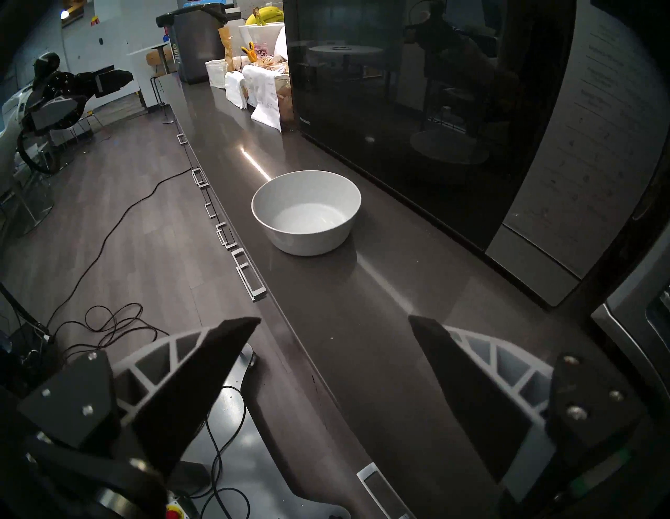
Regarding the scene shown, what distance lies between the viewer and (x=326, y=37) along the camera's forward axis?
1.006 ft

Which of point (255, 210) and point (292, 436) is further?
point (292, 436)

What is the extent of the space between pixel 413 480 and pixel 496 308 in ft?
0.535

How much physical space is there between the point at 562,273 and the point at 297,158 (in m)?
0.401

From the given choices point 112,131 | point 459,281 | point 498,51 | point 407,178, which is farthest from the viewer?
point 112,131

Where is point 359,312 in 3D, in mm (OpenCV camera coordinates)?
(25, 53, 229)

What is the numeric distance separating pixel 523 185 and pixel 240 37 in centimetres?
102.1

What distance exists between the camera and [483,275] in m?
0.253

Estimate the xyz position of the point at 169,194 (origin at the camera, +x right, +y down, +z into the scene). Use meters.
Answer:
(-1.351, -0.491, 1.998)

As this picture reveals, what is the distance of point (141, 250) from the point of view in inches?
61.48

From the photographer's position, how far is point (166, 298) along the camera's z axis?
130.1 cm

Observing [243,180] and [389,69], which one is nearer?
[389,69]

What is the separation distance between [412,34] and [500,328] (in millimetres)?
287

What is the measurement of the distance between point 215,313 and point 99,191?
2.142 m

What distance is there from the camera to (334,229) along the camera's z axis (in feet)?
0.799

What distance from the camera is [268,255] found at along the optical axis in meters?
0.280

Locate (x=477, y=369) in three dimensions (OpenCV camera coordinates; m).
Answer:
(0.042, 0.034, 0.068)

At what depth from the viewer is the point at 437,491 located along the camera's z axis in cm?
13.5

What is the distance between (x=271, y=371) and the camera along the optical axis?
1001 millimetres

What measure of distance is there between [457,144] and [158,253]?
70.83 inches

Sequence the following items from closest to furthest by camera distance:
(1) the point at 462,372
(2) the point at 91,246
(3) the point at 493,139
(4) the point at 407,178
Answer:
(1) the point at 462,372
(3) the point at 493,139
(4) the point at 407,178
(2) the point at 91,246

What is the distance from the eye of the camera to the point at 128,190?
82.83 inches

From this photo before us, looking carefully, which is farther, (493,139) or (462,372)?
(493,139)
